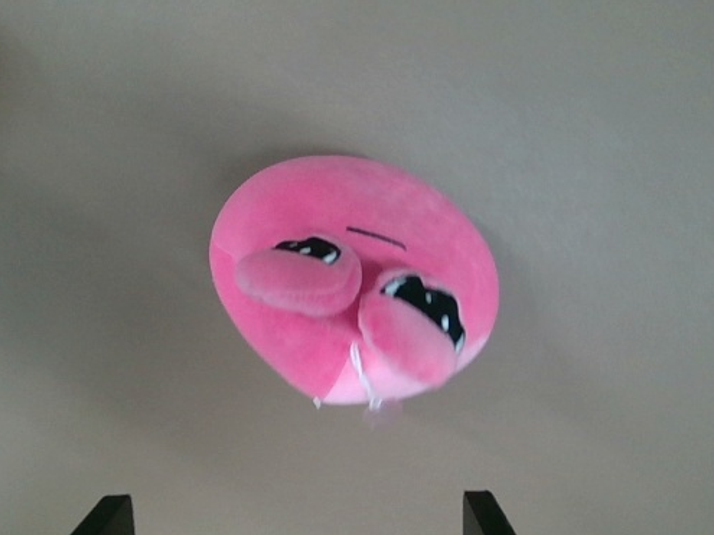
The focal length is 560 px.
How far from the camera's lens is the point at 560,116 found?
0.393 metres

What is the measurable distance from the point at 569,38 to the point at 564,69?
0.066ft

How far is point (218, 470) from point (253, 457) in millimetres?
35

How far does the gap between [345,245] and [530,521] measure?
0.315 m

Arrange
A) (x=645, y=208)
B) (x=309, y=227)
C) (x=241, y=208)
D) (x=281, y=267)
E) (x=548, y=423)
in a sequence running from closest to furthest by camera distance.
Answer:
(x=281, y=267)
(x=309, y=227)
(x=241, y=208)
(x=645, y=208)
(x=548, y=423)

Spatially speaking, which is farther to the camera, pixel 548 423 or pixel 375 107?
pixel 548 423

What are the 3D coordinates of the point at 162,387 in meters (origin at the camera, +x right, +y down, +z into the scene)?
(-0.165, 0.101, 0.462)

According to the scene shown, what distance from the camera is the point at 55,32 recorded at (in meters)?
0.417

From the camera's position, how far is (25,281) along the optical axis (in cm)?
45.7

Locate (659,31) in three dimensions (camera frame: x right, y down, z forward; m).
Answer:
(0.198, -0.155, 0.379)

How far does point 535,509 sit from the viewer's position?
1.469ft

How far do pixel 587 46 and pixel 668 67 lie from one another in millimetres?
54

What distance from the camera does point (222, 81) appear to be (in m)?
0.411

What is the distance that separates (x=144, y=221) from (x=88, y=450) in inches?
8.53

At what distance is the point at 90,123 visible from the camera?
1.400 ft

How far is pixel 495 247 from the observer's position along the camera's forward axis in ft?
1.360

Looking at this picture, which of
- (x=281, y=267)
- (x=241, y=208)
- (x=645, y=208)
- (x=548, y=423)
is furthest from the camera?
(x=548, y=423)

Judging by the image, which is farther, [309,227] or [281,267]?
[309,227]

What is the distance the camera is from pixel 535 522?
450mm

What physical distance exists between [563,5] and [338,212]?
8.69 inches

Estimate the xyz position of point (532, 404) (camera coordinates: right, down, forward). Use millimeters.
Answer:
(136, 107, 432)

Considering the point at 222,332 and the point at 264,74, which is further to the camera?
the point at 222,332

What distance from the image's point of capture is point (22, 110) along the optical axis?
1.411ft
